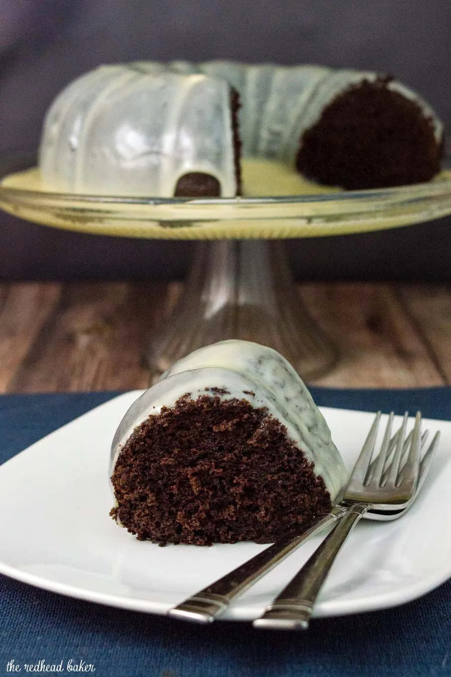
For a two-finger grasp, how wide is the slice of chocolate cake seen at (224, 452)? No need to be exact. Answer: 8 cm
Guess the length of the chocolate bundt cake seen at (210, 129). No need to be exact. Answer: 23 cm
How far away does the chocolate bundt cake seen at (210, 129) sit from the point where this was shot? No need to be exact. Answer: 71 cm
